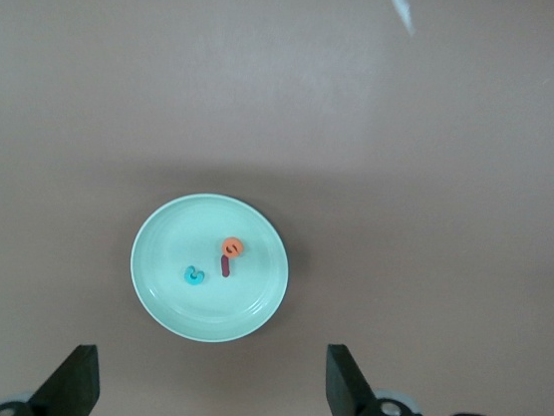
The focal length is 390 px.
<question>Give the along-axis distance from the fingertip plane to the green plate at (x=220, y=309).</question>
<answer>34.0 cm or so.</answer>
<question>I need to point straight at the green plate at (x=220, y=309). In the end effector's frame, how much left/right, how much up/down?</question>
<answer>The gripper should go 1.4 cm to the left and 10.4 cm down.</answer>
